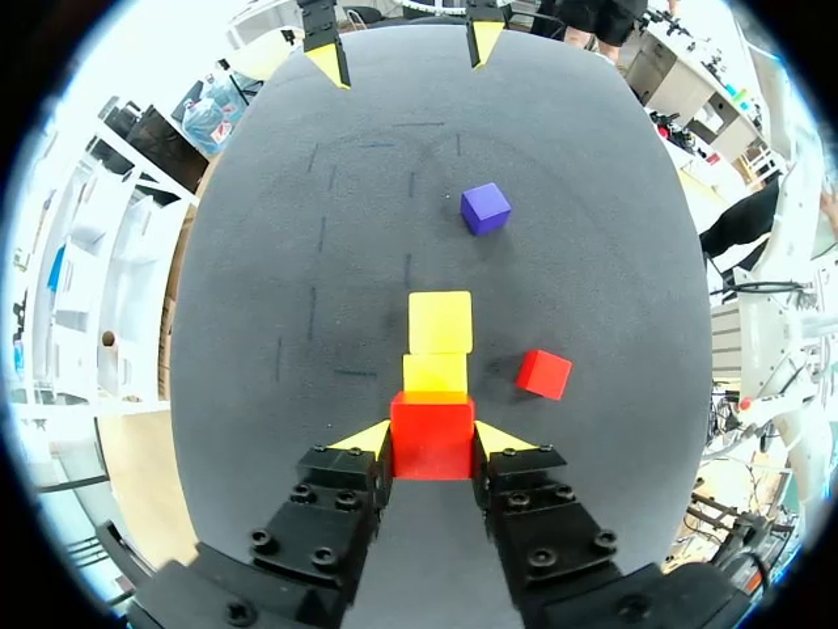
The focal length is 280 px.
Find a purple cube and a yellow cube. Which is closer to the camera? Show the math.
Purple cube: at (485, 206), depth ≈ 20.7 cm
Yellow cube: at (437, 315), depth ≈ 13.5 cm
Compare the depths: 13.5 < 20.7
Answer: yellow cube
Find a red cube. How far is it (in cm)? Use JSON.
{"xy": [545, 372], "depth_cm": 18.8}
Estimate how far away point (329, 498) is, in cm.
6.5
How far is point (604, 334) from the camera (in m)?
0.219
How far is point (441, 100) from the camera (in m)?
0.263
